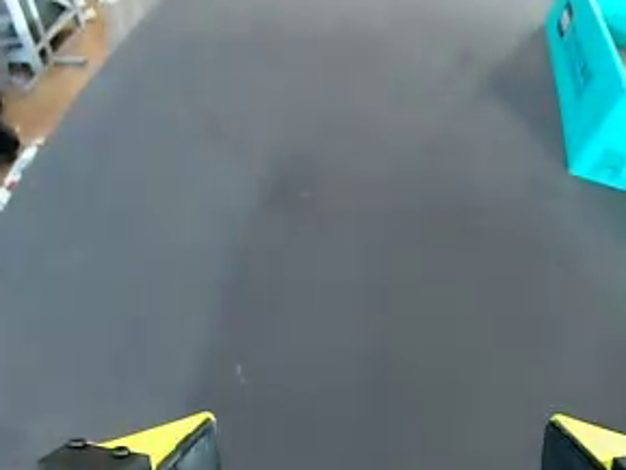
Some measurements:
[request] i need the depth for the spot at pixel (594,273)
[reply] 0.40 metres
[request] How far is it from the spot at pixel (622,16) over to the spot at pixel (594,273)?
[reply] 0.51 metres
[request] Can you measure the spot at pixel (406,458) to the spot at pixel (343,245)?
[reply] 0.20 metres
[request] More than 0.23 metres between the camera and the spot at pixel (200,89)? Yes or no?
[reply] yes
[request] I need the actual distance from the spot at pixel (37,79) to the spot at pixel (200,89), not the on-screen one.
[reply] 1.78 metres
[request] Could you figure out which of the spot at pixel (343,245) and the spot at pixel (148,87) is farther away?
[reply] the spot at pixel (148,87)
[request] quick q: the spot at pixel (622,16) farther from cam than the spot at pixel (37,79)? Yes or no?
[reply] no
